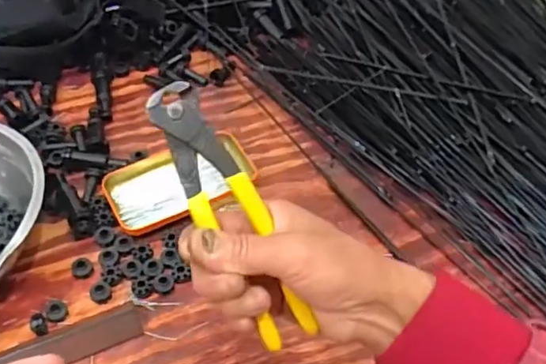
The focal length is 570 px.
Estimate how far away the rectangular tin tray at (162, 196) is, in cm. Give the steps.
Endpoints: (111, 211), (246, 155)
Real size ≈ 14.3 cm
Apparent size = √((246 - 111)² + (211 - 155)²) = 146 px
Depth = focal length · real size / apparent size = 570 · 14.3 / 146 = 55.8 cm
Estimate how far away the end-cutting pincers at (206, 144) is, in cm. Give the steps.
Endpoints: (165, 84), (308, 334)
Real size ≈ 16.7 cm
Apparent size = √((308 - 165)² + (334 - 84)²) = 288 px
Depth = focal length · real size / apparent size = 570 · 16.7 / 288 = 33.1 cm
